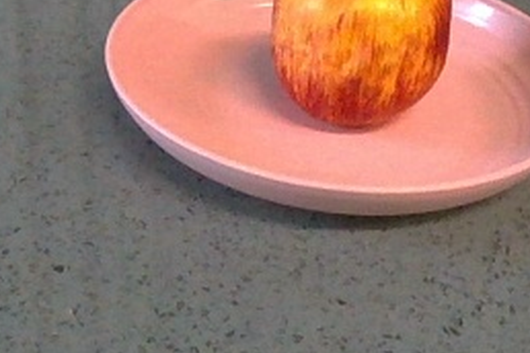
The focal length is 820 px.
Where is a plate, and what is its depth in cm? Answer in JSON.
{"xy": [190, 70], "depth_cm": 36.6}
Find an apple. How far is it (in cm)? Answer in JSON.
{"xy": [364, 9], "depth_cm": 29.2}
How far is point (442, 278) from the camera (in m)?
0.27
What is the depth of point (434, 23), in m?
0.30
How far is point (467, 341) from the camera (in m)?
0.24
